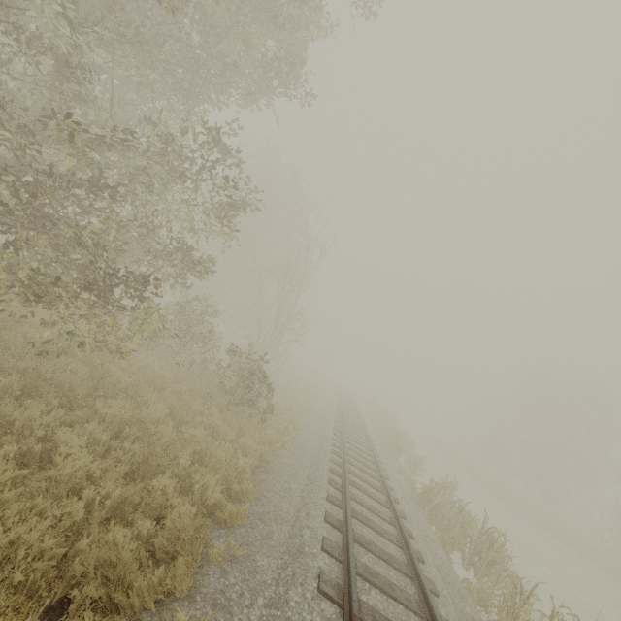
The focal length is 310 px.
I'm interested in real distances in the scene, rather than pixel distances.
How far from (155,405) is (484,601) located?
9.63 m

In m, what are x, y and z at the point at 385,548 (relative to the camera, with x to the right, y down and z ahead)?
(1.61, 5.12, 6.67)

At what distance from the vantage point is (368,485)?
999 centimetres

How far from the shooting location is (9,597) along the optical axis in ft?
10.2

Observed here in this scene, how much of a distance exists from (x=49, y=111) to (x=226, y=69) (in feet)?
14.8

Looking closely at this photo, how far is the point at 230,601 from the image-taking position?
371cm

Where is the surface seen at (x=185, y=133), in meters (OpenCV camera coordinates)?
(-2.68, -3.80, 6.67)

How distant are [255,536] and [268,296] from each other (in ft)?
79.6

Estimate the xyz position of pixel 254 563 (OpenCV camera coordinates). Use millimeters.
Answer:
(-806, 3651, 4484)

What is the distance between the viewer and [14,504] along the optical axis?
353 cm

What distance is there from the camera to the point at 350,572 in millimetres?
4812

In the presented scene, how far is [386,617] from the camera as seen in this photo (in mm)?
4574

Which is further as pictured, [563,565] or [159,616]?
[563,565]

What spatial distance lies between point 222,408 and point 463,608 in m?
7.60

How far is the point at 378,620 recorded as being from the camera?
14.5 feet

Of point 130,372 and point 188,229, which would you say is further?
point 130,372

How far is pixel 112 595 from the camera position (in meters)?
3.36

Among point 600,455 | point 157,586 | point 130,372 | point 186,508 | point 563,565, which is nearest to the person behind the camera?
point 157,586

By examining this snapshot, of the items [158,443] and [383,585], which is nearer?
[383,585]

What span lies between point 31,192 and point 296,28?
8.00m

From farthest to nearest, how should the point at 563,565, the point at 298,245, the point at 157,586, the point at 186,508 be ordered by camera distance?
1. the point at 298,245
2. the point at 563,565
3. the point at 186,508
4. the point at 157,586
